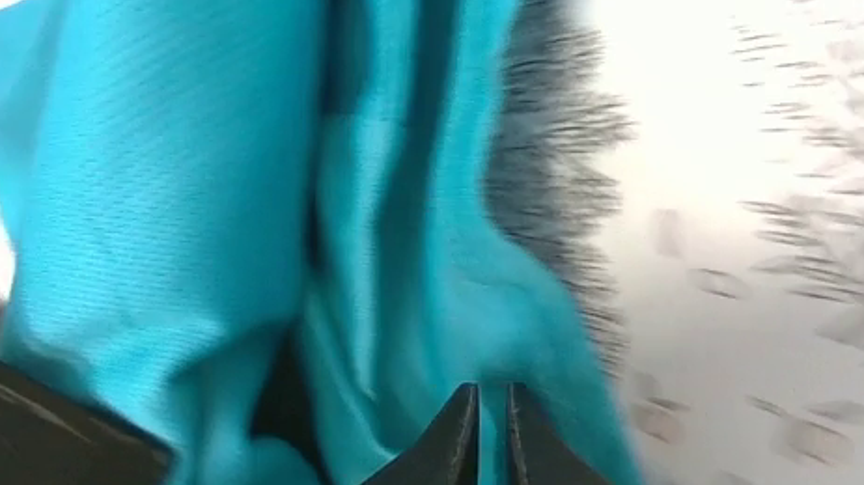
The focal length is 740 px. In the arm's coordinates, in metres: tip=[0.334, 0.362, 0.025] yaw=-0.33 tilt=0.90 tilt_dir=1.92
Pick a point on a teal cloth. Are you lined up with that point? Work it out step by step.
Teal cloth: pixel (237, 120)
Where the gripper would land, going straight down: (515, 390)
Error right in the picture ≈ -0.030 m
Error up in the picture ≈ 0.055 m
Picture right, in the arm's axes = (cos(yaw), sin(yaw)) = (cos(-0.33), sin(-0.33)) = (0.946, -0.324)
Picture up, in the arm's axes = (-sin(yaw), cos(yaw)) = (0.324, 0.946)
Move = error right × picture right + error up × picture up = -0.030 × (0.946, -0.324) + 0.055 × (0.324, 0.946) = (-0.011, 0.062) m
Goal = tip + move = (0.334, 0.362) + (-0.011, 0.062) = (0.323, 0.424) m
Length of the move = √((-0.011)² + 0.062²) = 0.063 m
Lined up (within 0.02 m)? 0.063 ≥ 0.02, so no
